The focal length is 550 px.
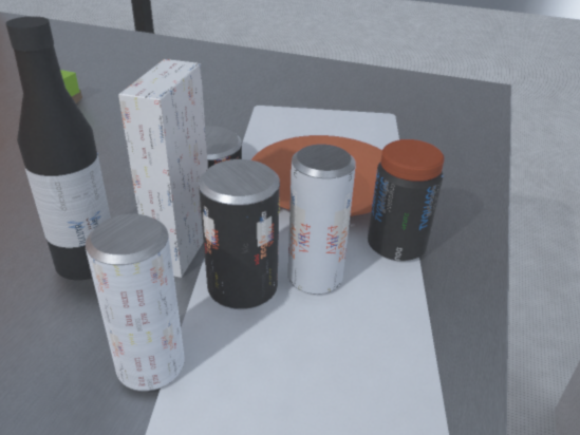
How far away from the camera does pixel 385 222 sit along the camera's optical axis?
0.528 m

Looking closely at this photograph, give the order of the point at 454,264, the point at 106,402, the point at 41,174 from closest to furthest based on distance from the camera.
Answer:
1. the point at 106,402
2. the point at 41,174
3. the point at 454,264

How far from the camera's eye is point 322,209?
44.9cm

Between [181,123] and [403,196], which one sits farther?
[403,196]

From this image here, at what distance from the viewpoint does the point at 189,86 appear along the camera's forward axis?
470mm

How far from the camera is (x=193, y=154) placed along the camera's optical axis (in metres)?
0.505

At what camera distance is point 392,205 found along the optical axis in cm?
51.3

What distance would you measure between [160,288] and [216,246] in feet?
0.301

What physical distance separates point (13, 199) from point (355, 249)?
0.393 meters

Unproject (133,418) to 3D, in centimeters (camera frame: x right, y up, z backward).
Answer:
(-11.5, -14.8, -39.9)

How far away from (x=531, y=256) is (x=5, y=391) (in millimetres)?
1776

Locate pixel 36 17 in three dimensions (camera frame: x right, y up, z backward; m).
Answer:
(-0.193, 0.153, -0.418)

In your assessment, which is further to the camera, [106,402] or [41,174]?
[41,174]

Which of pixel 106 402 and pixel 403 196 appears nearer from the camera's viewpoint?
pixel 106 402

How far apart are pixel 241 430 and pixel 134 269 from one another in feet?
0.474

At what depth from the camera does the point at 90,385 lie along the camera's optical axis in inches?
16.59

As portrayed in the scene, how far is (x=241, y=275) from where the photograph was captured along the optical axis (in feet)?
1.515

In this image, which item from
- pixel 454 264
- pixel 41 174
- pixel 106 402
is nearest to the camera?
pixel 106 402

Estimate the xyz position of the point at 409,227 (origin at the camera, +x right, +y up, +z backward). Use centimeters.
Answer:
(11.4, -1.0, -52.1)

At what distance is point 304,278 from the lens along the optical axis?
1.628ft

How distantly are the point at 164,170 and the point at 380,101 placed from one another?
51.5 centimetres

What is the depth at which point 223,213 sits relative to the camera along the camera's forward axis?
42.7cm

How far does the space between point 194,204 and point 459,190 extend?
1.086 ft
